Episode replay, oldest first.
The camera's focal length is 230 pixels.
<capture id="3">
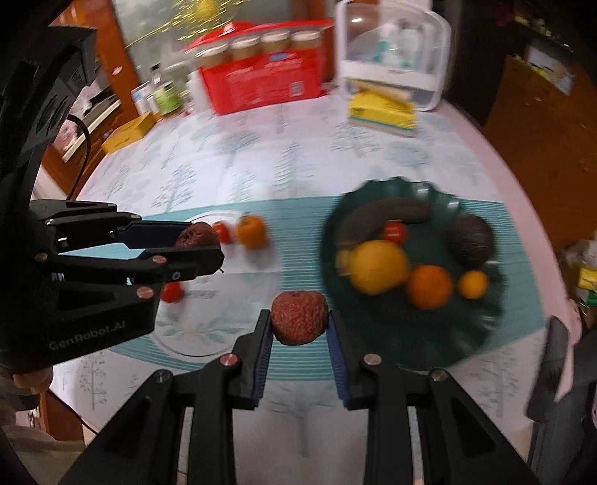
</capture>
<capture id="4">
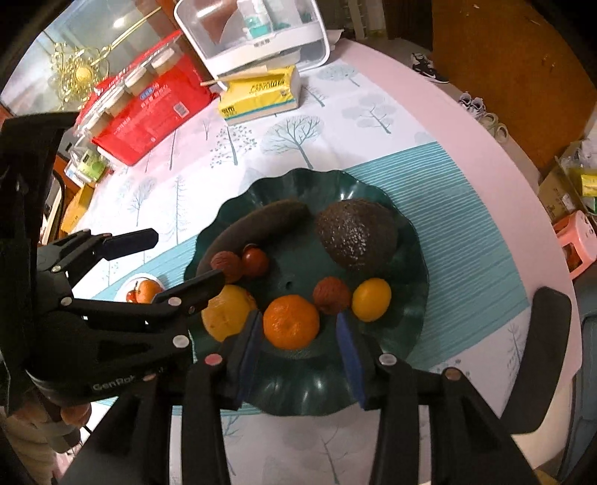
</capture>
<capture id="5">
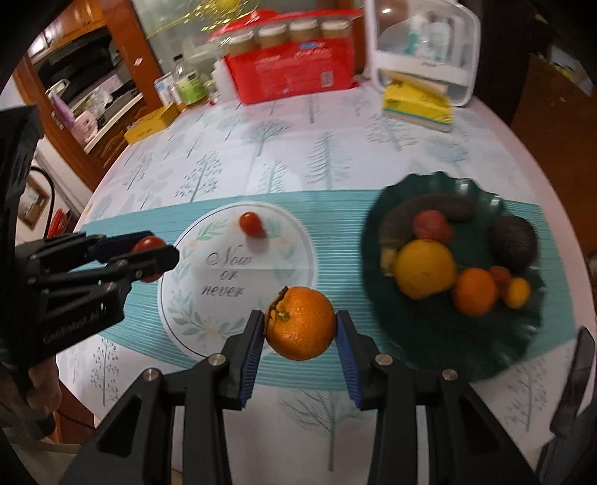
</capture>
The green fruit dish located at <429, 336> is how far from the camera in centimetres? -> 17.1
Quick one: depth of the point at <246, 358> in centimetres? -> 8.2
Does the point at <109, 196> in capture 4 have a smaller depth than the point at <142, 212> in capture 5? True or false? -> false
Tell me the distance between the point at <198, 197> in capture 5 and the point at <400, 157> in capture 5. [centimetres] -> 31.0
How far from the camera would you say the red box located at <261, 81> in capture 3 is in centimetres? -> 40.0
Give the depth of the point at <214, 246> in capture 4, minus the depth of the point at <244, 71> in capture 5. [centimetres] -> -14.1
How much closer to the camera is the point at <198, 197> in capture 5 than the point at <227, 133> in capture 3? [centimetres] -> 10.2
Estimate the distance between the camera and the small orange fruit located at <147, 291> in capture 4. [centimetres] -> 24.1
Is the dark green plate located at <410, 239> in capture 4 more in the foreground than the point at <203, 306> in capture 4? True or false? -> false
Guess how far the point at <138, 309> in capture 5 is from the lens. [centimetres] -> 24.1
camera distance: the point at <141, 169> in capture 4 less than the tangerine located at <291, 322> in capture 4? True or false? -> false
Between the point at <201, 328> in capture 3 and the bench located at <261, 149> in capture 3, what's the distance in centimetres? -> 30.9
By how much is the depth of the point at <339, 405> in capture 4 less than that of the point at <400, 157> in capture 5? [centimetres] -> 14.4
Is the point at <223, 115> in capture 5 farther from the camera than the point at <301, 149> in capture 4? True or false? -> true
